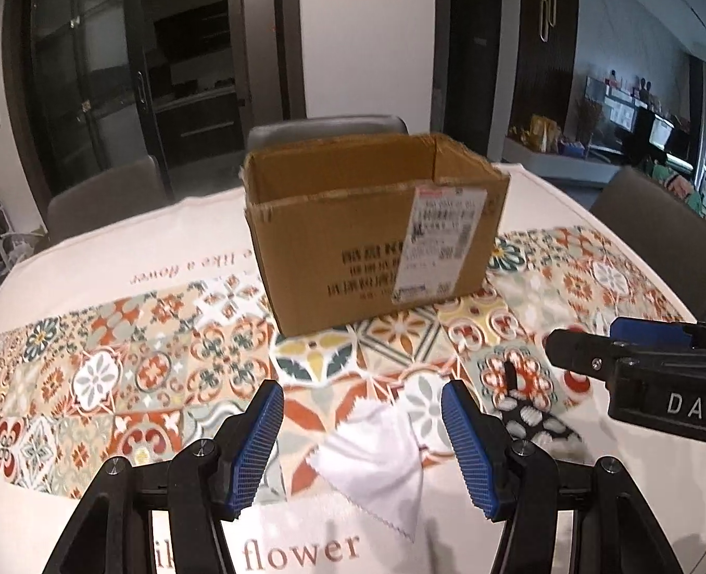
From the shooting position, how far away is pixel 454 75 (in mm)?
2786

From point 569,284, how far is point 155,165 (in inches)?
32.35

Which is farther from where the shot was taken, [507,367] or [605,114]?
[605,114]

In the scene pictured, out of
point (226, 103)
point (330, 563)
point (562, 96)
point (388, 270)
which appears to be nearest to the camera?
point (330, 563)

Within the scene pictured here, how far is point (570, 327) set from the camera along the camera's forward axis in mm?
313

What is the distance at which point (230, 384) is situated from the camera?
28.0 cm

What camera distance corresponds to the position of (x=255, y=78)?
124.3cm

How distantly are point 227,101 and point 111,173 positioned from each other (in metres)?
2.668

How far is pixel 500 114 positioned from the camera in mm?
2259

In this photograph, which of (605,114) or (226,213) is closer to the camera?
(226,213)

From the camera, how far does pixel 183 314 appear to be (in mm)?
351

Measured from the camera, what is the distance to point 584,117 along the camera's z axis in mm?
1928

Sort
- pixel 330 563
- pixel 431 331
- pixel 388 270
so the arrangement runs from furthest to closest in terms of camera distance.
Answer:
pixel 431 331
pixel 388 270
pixel 330 563

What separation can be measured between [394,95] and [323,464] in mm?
1462

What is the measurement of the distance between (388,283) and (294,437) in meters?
0.164

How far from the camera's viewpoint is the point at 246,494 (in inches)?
2.62

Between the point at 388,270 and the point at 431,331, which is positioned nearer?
the point at 388,270

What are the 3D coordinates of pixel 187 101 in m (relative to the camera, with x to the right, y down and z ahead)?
(-1.629, -1.845, 2.461)

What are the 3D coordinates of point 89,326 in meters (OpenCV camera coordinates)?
(-0.378, 0.049, 0.340)

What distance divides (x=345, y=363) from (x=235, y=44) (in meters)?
1.623

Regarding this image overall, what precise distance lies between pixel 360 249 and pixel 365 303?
67 millimetres

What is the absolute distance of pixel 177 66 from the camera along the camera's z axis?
244.6 centimetres

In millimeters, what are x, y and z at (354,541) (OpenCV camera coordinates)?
(-1, 180, 175)
